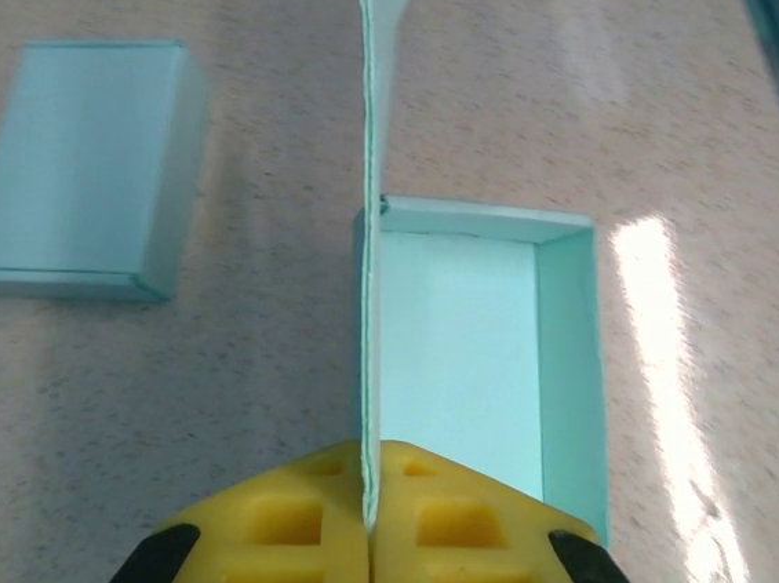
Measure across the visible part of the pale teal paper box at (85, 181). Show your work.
True span ~ 15.3 cm
Edge pixels: (64, 296), (113, 41)
Apparent span = sqrt((113 - 64)**2 + (296 - 41)**2) = 260 px
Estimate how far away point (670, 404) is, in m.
0.276
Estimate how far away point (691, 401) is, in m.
0.275
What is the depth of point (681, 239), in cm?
30.1
